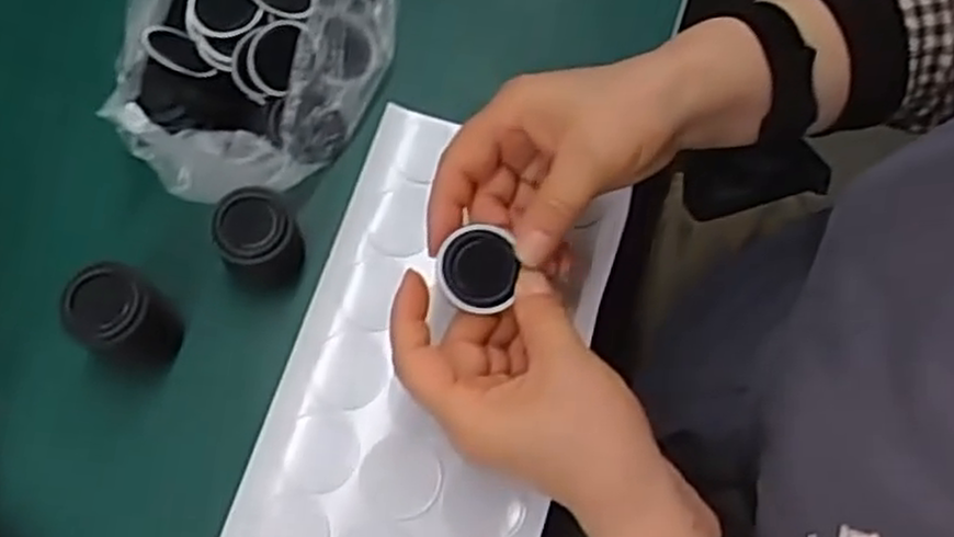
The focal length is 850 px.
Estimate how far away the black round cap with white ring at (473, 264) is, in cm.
37.3
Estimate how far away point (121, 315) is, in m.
0.39
